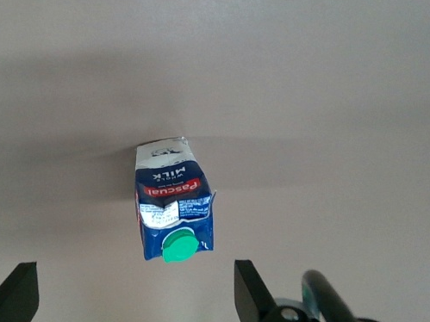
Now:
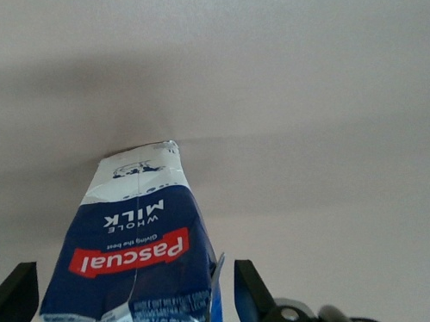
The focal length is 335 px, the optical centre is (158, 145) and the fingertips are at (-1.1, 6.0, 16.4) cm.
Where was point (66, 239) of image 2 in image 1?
[136, 183]
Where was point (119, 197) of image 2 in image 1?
[158, 166]
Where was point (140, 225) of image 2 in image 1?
[173, 178]
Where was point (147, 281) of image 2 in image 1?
[182, 195]
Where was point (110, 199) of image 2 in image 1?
[153, 166]
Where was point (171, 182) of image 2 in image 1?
[188, 159]
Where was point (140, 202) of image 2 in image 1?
[171, 168]
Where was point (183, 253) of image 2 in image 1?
[197, 187]
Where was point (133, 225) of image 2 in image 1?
[170, 178]
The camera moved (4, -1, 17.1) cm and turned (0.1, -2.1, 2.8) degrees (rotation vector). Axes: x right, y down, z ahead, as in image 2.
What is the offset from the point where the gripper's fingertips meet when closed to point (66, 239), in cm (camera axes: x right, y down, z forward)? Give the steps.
Same point in image 1: (136, 183)
Lens distortion: small
Corrected for the turn = (136, 183) rotated by (-0.1, 2.1, -2.8) degrees = (150, 184)
Parallax in x = 150 - 66 = 84 px
Pixels from centre = 150 - 158 = -8 px
Depth = (focal length * move right - pixels from centre * move ahead) / parallax = (335 * 4 - (-8) * 17.1) / 84 = (1340 - (-136.8)) / 84 = 1476.8 / 84 = 17.6 cm
Right of the camera = (x - centre x) * depth / focal length = (66 - 158) * 17.6 / 335 = -4.8 cm
Down from the camera = (y - centre y) * depth / focal length = (239 - 145) * 17.6 / 335 = 4.9 cm
Offset = (right, down, depth) - fingertips = (-4.8, 4.9, 17.6) - (-1.1, 6.0, 16.4) = (-3.7, -1.1, 1.2) cm
Would the fingertips close on that exact spot? maybe
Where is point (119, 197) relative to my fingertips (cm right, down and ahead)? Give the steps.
Same point in image 1: (158, 166)
Lens distortion: small
Corrected for the turn = (158, 166) rotated by (-0.1, 2.1, -2.8) degrees = (171, 166)
Parallax in x = 171 - 119 = 52 px
Pixels from centre = 171 - 158 = 13 px
Depth = (focal length * move right - pixels from centre * move ahead) / parallax = (335 * 4 - 13 * 17.1) / 52 = (1340 - 222.3) / 52 = 1117.7 / 52 = 21.5 cm
Right of the camera = (x - centre x) * depth / focal length = (119 - 158) * 21.5 / 335 = -2.5 cm
Down from the camera = (y - centre y) * depth / focal length = (197 - 145) * 21.5 / 335 = 3.3 cm
Offset = (right, down, depth) - fingertips = (-2.5, 3.3, 21.5) - (-1.1, 6.0, 16.4) = (-1.4, -2.7, 5.1) cm
Would the fingertips close on that exact spot? no
